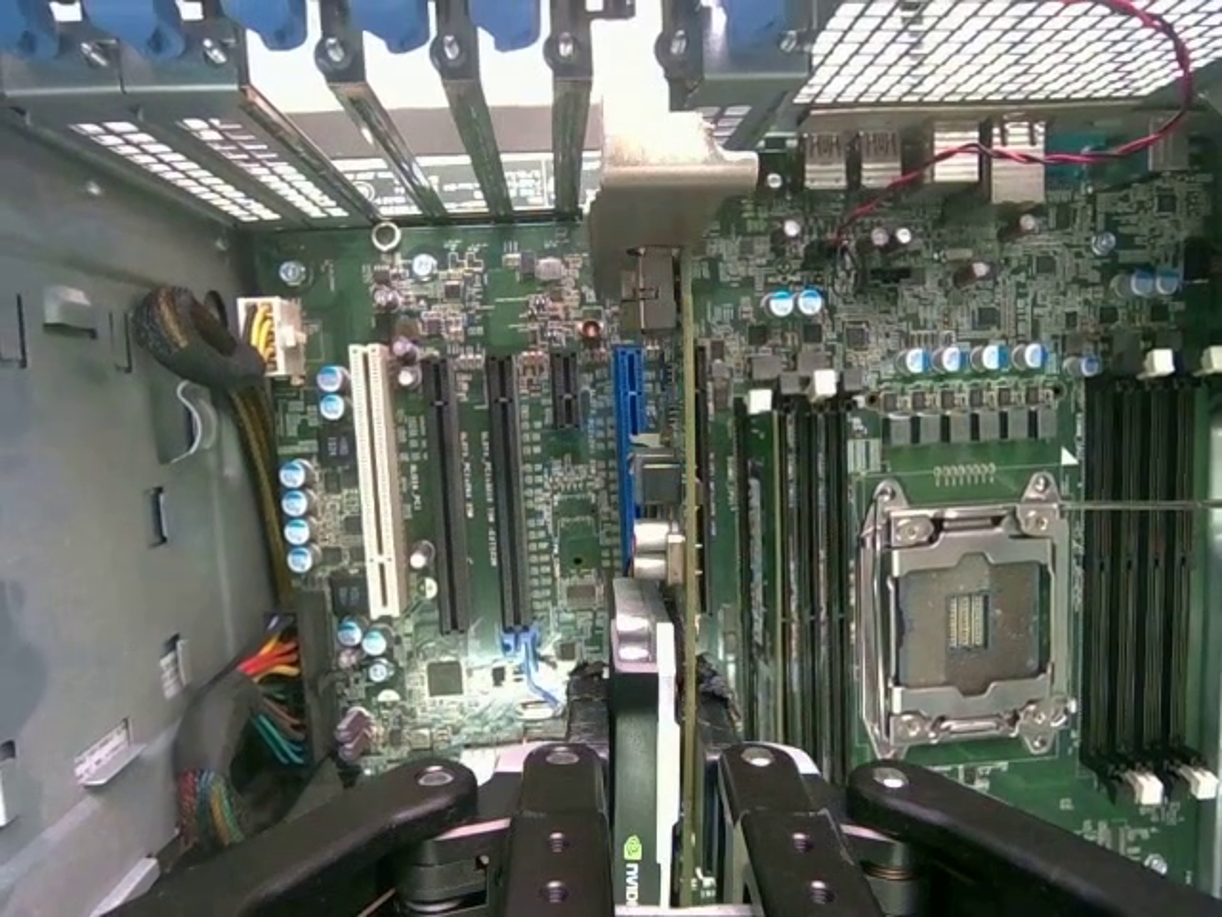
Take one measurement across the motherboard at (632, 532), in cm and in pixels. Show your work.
True span ~ 31.6 cm
Edge pixels: (291, 537), (1199, 525)
Apparent span = sqrt((1199 - 291)**2 + (537 - 525)**2) = 908 px
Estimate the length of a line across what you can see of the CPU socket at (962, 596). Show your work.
True span ~ 8.3 cm
Edge pixels: (960, 507), (967, 738)
Apparent span = sqrt((967 - 960)**2 + (738 - 507)**2) = 231 px
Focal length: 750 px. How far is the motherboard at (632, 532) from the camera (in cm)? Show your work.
Depth = focal length * true span / apparent span = 750 * 31.6 / 908 = 26.1 cm
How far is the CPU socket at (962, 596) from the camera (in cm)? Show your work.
Depth = focal length * true span / apparent span = 750 * 8.3 / 231 = 26.9 cm
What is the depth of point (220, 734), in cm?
18.9
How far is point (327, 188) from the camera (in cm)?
20.0
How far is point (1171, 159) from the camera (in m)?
0.231
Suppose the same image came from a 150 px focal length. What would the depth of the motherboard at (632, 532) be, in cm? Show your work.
Depth = focal length * true span / apparent span = 150 * 31.6 / 908 = 5.2 cm
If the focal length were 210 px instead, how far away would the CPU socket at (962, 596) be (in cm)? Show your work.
Depth = focal length * true span / apparent span = 210 * 8.3 / 231 = 7.5 cm
